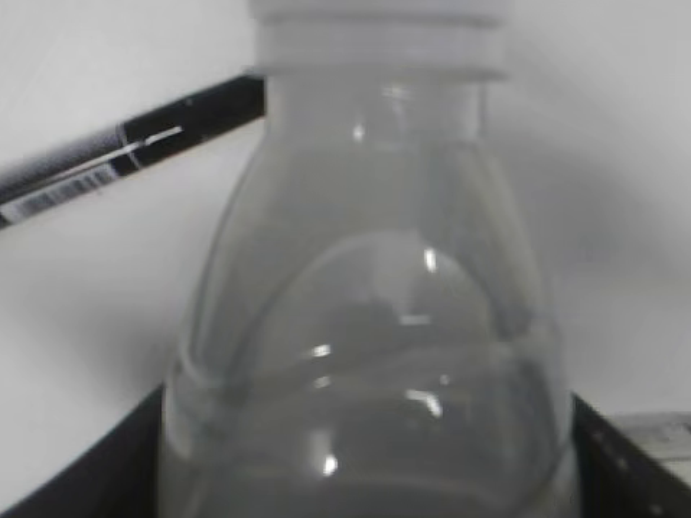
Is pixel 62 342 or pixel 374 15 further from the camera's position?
pixel 62 342

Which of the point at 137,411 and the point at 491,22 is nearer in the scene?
the point at 137,411

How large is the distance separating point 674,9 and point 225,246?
10.0 cm

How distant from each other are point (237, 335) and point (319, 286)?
0.019 meters

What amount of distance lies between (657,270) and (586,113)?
0.038 m

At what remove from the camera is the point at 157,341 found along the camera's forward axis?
6.01 inches

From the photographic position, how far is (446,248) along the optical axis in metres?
0.146

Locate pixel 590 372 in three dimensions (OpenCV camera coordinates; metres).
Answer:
(0.055, 0.026, 0.160)

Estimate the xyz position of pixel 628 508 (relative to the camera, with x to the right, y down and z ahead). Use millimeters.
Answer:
(32, 28, 82)

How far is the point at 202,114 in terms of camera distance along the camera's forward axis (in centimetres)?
13.8

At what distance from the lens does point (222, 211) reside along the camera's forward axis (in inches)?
5.70

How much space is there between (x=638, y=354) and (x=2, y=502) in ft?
0.479

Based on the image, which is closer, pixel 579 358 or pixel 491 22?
pixel 491 22

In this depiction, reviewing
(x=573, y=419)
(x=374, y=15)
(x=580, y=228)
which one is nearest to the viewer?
(x=573, y=419)

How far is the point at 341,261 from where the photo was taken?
14.3 centimetres

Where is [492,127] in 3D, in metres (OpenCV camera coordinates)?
(0.029, -0.026, 0.140)

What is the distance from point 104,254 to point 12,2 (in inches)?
1.99

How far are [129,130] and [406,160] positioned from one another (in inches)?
2.15

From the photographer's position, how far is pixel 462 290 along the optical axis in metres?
0.147

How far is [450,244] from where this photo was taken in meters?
0.145

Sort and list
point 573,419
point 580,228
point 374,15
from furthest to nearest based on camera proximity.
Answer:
point 580,228
point 374,15
point 573,419

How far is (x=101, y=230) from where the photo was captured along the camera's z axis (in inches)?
5.72

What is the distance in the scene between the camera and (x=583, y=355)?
0.521 ft
